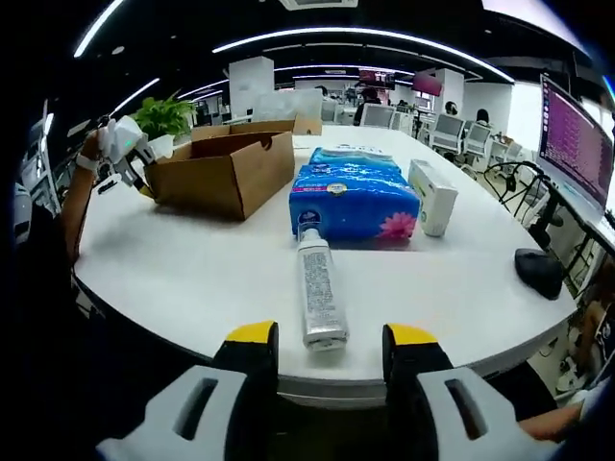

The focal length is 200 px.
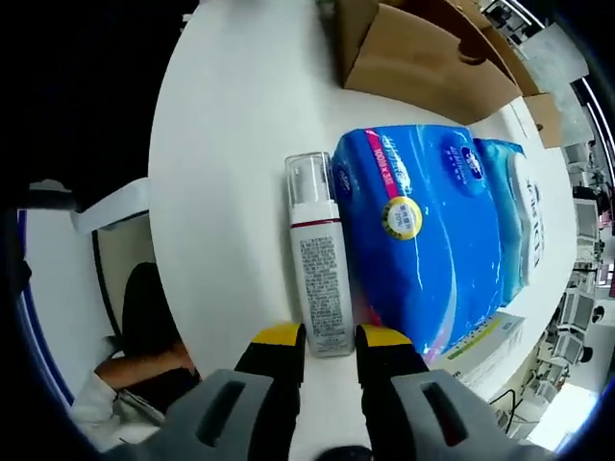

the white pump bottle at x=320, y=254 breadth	2.7 cm
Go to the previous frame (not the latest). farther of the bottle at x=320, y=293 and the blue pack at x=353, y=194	the blue pack
